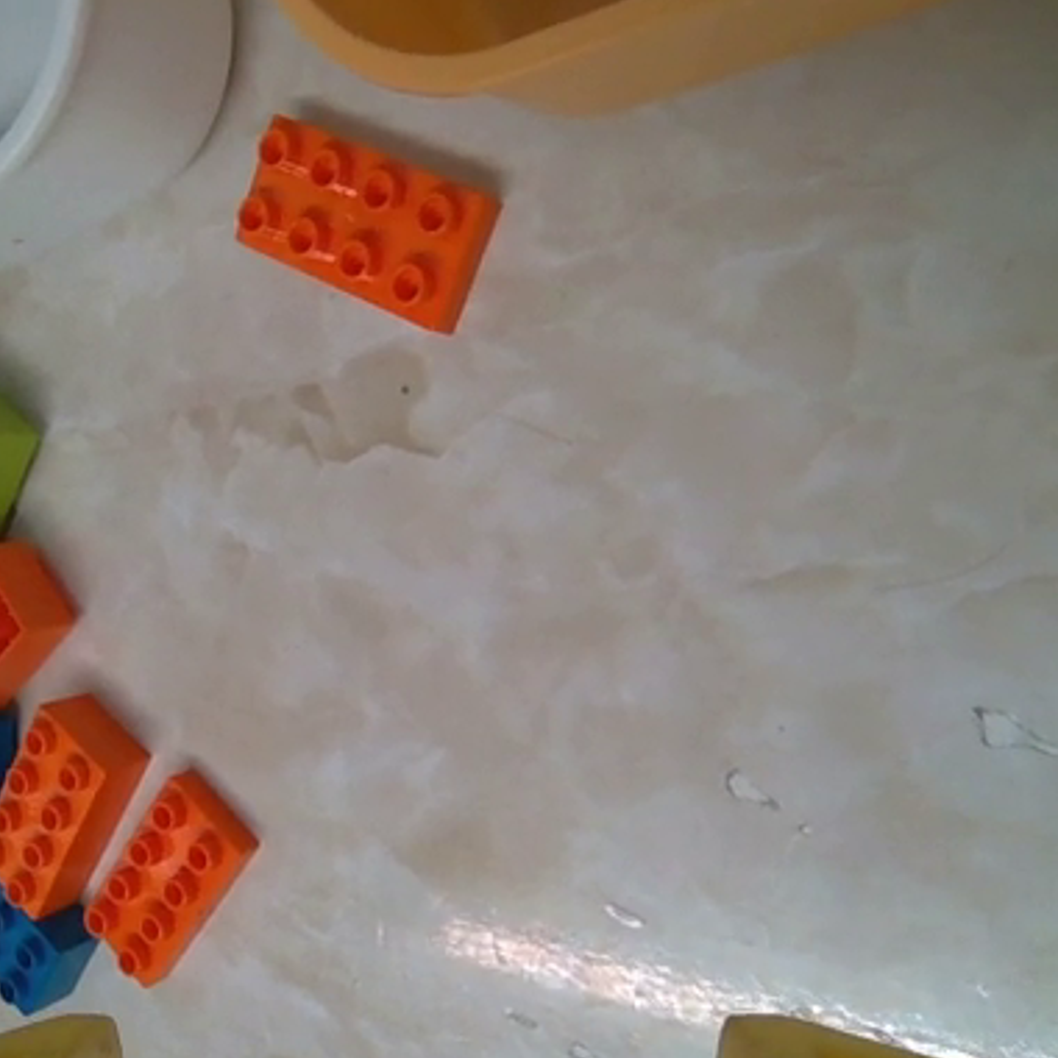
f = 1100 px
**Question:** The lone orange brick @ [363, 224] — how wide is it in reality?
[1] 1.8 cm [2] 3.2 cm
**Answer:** 2

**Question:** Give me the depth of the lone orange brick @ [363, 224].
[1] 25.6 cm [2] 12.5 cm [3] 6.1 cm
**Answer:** 1

